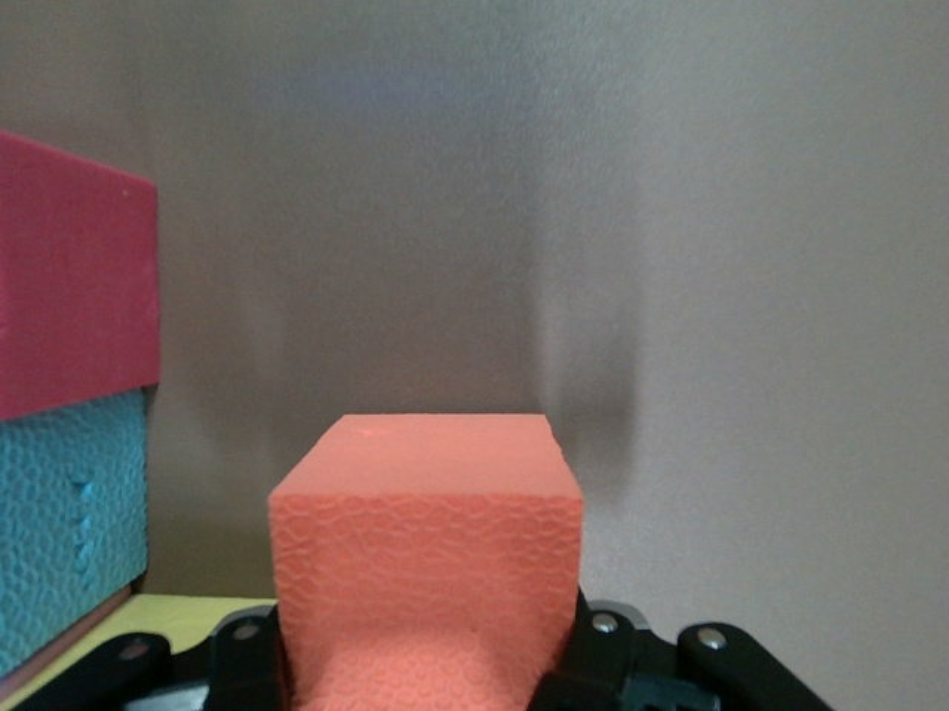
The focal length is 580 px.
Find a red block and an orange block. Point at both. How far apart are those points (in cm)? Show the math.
Red block: at (77, 218), depth ≈ 13.8 cm
Orange block: at (426, 529), depth ≈ 10.4 cm
Difference in the image plane ≈ 10.9 cm
Depth difference = 13.8 - 10.4 = 3.4 cm
Distance = sqrt(difference in the image plane^2 + depth difference^2) = sqrt(10.9^2 + 3.4^2) = 11.4 cm
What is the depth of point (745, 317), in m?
0.17
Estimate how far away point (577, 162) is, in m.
0.17
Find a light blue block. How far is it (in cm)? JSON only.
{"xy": [74, 544], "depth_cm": 14.6}
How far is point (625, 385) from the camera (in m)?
0.17
